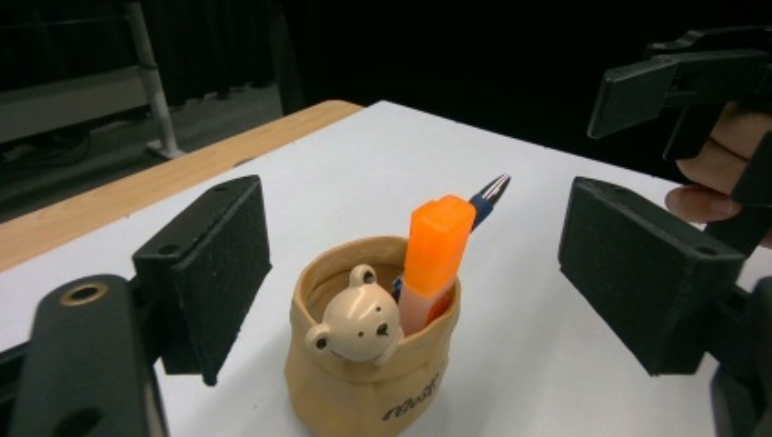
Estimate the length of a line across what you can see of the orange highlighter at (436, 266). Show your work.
True span ≈ 2.2 cm
Edge pixels: (407, 258), (456, 272)
Span in pixels = √((456 − 407)² + (272 − 258)²) = 51 px
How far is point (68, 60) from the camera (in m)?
1.641
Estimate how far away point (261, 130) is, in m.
0.538
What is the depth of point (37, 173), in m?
1.553
